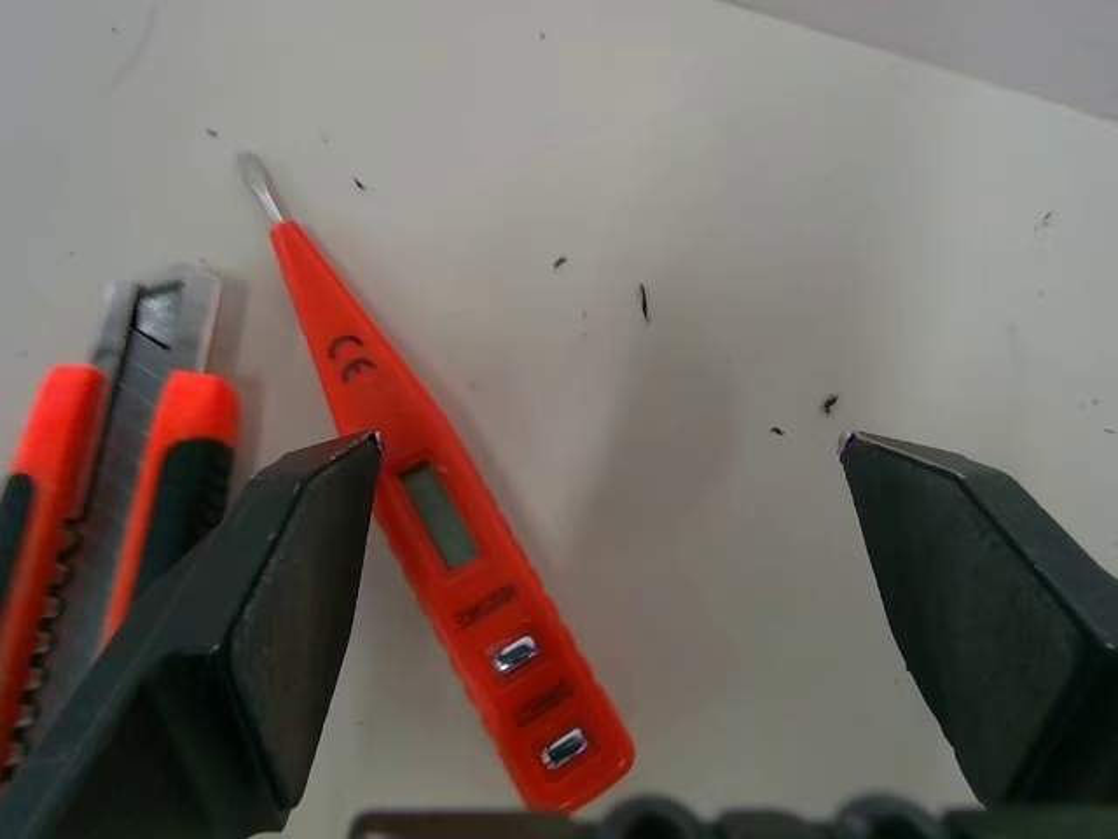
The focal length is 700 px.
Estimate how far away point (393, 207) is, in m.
0.131
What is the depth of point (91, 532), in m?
0.106
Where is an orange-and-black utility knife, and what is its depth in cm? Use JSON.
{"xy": [117, 479], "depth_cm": 10.8}
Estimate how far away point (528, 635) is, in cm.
10.1
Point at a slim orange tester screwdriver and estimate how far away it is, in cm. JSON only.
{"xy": [565, 743], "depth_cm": 9.7}
